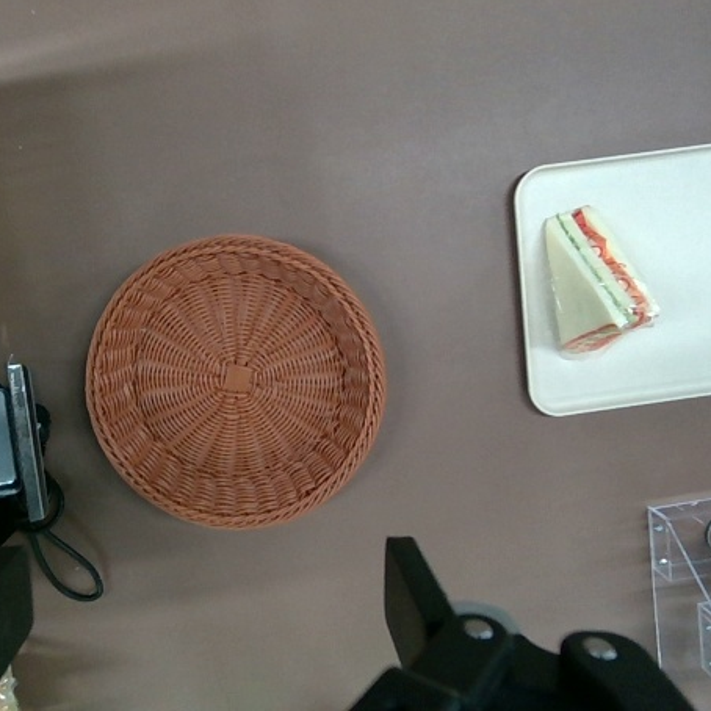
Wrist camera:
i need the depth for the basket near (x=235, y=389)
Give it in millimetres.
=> 636
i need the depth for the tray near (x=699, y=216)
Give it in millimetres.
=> 638
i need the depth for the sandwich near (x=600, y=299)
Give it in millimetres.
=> 566
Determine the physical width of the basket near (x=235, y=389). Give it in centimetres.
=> 29.1
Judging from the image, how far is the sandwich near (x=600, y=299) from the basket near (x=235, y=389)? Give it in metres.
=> 0.366
